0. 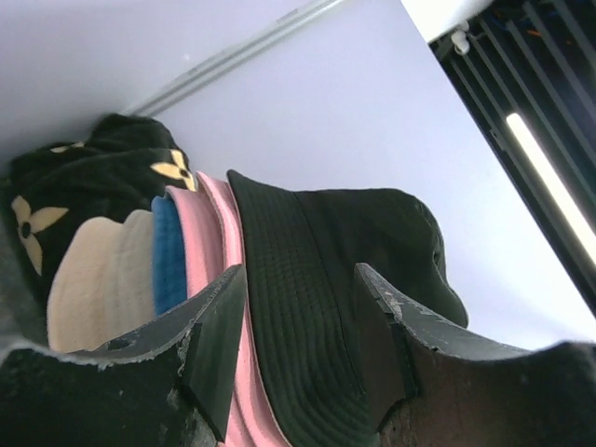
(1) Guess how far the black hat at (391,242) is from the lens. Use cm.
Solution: 25.0 cm
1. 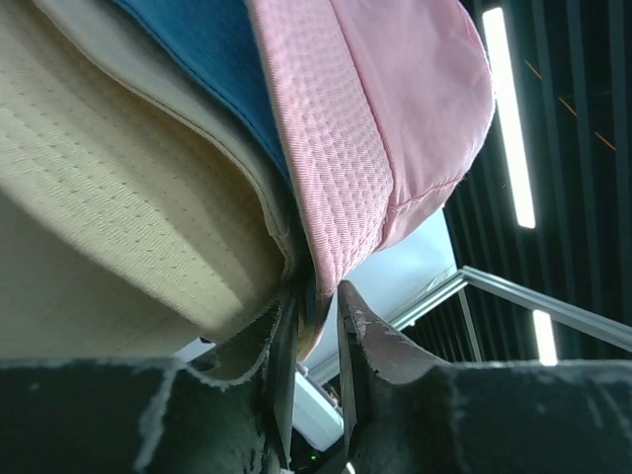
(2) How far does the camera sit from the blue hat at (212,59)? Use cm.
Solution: 10.7 cm
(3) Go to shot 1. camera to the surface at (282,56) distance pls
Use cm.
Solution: 10.6 cm
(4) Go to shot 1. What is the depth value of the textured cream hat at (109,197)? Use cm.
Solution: 10.1 cm
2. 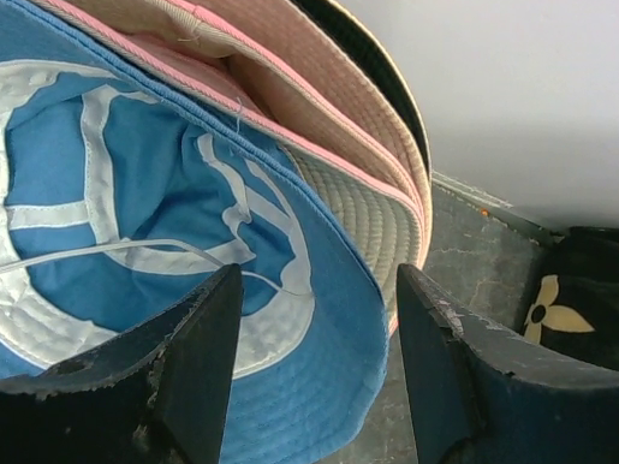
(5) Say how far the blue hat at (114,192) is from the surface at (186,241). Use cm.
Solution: 5.2 cm
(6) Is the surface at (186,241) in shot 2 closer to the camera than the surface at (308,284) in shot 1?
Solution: No
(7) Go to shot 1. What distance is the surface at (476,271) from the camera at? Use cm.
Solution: 101.3 cm
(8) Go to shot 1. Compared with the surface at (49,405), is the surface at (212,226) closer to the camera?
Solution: No
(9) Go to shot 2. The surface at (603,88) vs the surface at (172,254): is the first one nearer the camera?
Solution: No
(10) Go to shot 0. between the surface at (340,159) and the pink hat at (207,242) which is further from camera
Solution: The surface at (340,159)
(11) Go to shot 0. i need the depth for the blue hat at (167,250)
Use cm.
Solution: 21.6 cm
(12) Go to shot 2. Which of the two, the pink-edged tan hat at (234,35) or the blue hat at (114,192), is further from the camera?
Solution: The blue hat
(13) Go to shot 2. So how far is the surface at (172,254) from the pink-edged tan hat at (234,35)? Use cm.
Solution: 18.6 cm
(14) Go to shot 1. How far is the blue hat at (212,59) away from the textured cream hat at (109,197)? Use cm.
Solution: 4.7 cm
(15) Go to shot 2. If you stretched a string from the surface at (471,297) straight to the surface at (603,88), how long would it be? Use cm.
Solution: 37.3 cm
